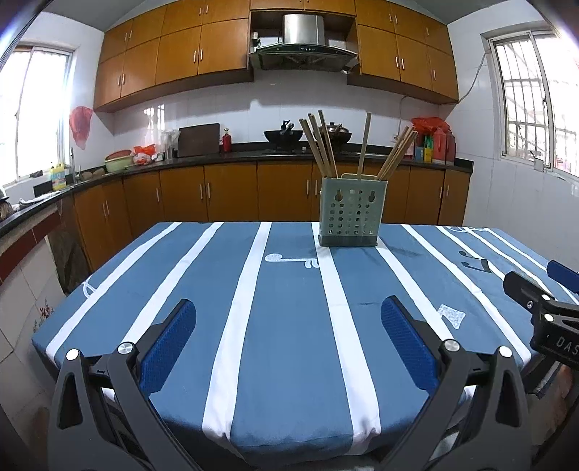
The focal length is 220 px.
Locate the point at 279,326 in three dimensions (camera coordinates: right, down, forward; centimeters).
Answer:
(-1.1, 11.0, 25.3)

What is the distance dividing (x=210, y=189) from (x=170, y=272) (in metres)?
1.263

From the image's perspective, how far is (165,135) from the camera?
67.69 inches

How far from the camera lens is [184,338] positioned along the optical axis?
0.095 meters

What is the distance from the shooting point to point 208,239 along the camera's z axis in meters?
0.489

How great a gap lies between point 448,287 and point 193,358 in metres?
0.394

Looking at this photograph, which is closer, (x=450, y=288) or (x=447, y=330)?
(x=447, y=330)

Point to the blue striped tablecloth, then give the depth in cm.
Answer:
[282, 326], 25.5 cm

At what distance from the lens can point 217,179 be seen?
4.860 feet

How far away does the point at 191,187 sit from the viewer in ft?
4.877

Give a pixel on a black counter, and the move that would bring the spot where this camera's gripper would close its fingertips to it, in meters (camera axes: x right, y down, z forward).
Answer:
(253,155), offset (-0.249, -0.603, 1.386)

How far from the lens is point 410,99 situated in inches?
69.79

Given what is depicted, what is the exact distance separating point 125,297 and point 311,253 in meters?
0.348

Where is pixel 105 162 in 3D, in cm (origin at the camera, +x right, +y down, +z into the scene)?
(-178.8, -70.9, 154.7)

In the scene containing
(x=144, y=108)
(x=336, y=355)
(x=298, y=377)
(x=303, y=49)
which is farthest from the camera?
(x=144, y=108)

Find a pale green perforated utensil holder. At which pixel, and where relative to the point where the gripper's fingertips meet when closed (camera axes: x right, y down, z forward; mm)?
(349, 211), offset (123, -82, 306)

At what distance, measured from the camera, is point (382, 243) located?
474mm

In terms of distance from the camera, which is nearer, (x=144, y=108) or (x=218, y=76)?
(x=218, y=76)

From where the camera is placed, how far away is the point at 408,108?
181.2 cm

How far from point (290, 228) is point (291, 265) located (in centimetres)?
17.7
